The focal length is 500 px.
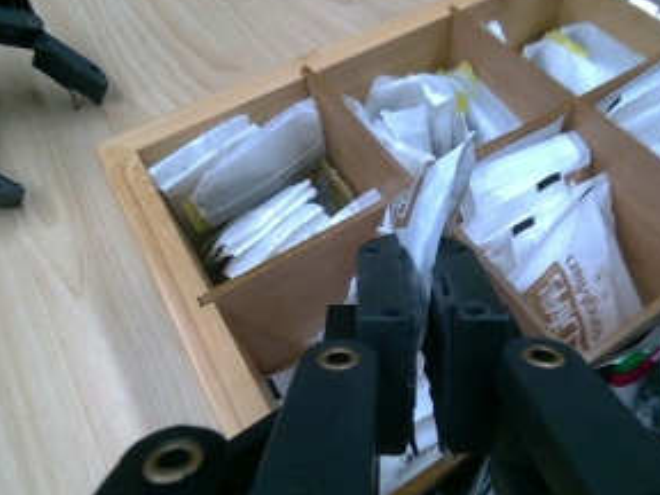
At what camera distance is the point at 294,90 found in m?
0.188

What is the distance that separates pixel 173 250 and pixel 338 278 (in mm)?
52

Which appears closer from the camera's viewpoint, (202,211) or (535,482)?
(535,482)

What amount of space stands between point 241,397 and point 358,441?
7.7 centimetres

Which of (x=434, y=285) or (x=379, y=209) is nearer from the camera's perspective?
(x=434, y=285)

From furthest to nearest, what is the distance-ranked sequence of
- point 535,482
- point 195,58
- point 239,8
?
point 239,8, point 195,58, point 535,482

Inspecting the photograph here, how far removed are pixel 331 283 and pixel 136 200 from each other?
0.221ft

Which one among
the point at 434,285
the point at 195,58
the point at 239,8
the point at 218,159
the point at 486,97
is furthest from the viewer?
the point at 239,8

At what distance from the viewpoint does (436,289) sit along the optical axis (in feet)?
0.284

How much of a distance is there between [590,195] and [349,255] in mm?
86

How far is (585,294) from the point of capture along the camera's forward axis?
0.515 ft

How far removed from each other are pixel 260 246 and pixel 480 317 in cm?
11.1

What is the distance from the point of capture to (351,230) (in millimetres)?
152

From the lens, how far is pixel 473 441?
0.076 m

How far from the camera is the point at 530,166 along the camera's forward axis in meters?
0.162

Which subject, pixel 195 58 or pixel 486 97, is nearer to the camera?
pixel 486 97

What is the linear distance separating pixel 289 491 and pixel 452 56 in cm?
20.5

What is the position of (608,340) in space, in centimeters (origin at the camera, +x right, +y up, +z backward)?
(6.9, -2.3, -11.8)

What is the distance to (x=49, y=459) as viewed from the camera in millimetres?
198

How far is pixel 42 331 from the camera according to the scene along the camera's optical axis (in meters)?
0.229

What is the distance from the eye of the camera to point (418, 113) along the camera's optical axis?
18.8 centimetres

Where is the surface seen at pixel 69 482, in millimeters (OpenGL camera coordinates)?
(-95, -86, -192)

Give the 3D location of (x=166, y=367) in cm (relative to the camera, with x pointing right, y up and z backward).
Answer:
(-6.7, -5.0, -21.2)
